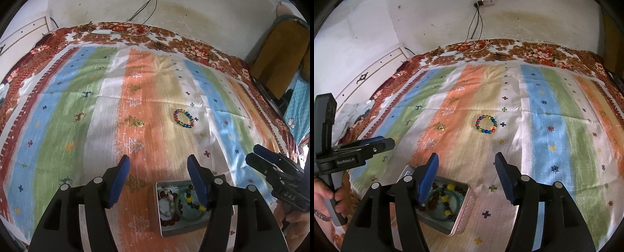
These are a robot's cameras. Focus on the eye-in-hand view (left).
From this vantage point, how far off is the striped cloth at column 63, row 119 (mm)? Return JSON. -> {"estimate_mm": 241}
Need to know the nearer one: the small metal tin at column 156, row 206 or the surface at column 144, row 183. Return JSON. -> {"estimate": "small metal tin at column 156, row 206"}
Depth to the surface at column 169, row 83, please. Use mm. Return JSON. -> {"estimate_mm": 437}
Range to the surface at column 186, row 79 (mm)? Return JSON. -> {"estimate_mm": 489}
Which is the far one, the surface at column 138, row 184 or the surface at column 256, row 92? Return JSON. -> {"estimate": "surface at column 256, row 92"}
